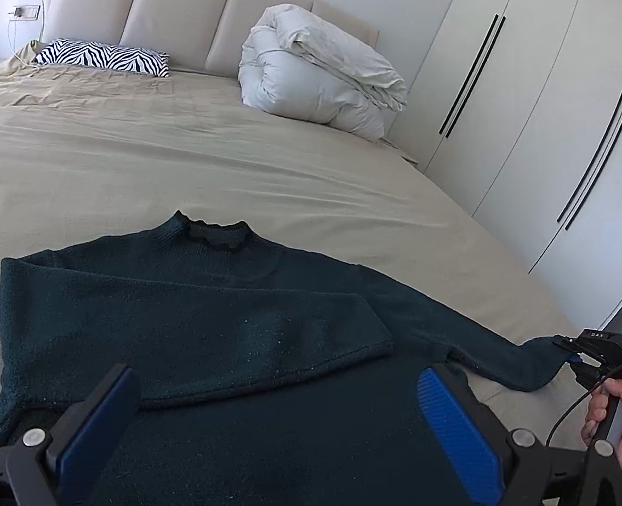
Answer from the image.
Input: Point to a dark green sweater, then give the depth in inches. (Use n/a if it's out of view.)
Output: <223, 327>, 10.6 inches
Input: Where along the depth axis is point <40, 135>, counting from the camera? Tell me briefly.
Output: In this image, the depth of point <40, 135> is roughly 16.4 inches.
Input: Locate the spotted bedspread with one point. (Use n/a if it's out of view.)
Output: n/a
